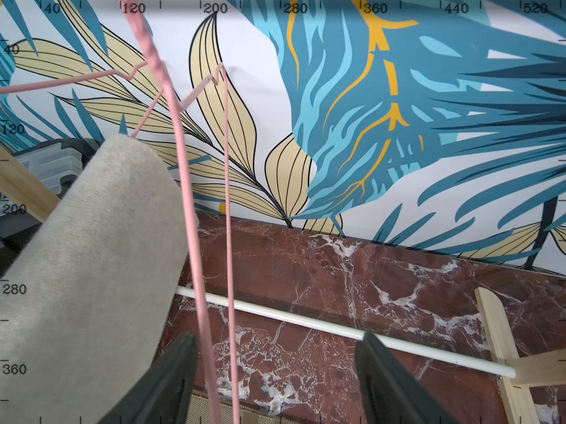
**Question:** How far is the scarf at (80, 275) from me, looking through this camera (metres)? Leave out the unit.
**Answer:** 0.208

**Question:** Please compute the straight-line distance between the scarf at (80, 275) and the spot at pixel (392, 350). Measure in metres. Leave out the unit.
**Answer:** 0.406

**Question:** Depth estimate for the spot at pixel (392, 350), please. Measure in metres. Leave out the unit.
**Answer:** 0.367

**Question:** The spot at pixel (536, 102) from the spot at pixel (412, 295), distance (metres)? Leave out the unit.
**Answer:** 0.289

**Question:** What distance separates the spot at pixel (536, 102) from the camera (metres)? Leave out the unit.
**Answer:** 0.266

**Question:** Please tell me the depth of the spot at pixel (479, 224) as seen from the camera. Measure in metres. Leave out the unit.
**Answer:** 0.404

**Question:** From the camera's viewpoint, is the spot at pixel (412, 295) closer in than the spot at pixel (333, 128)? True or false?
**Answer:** False.

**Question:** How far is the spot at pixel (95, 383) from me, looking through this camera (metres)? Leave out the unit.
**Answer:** 0.230

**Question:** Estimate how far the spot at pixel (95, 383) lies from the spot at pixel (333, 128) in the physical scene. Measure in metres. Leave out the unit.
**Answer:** 0.384

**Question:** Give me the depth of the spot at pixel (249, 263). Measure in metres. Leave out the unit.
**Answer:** 0.454

